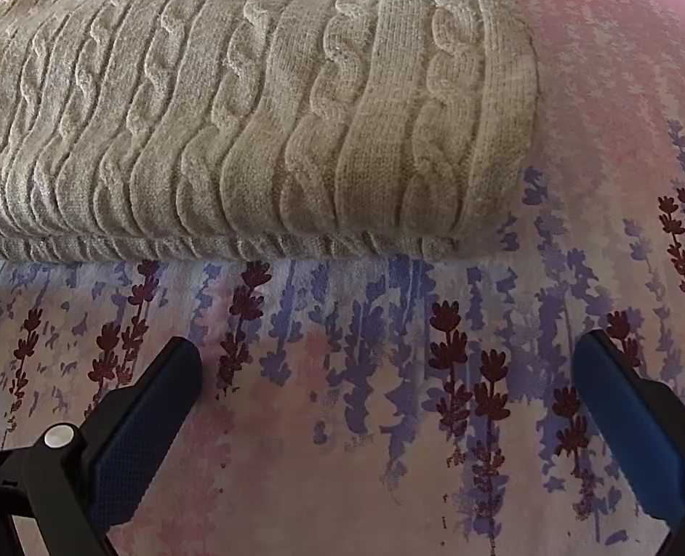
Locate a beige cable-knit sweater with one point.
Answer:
(243, 86)

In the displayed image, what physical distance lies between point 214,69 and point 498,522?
5.17 inches

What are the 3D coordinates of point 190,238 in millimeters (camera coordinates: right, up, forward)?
(-39, 9, 108)

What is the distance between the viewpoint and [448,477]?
3.81 inches

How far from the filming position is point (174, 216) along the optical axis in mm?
97

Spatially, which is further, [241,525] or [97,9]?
[97,9]

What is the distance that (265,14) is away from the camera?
4.20 inches

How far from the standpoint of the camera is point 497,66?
8.5 centimetres

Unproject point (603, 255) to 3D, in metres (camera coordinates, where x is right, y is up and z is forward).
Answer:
(0.078, 0.005, 0.118)

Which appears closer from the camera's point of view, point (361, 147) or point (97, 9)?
point (361, 147)

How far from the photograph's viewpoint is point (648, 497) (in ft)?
0.206

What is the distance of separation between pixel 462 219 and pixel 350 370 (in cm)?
4.9

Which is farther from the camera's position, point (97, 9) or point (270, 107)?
point (97, 9)

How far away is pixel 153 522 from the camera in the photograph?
97 millimetres

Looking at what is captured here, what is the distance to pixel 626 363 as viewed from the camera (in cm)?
8.5

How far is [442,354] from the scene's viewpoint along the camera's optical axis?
0.365 ft

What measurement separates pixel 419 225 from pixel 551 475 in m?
0.070

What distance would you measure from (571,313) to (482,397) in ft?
0.115
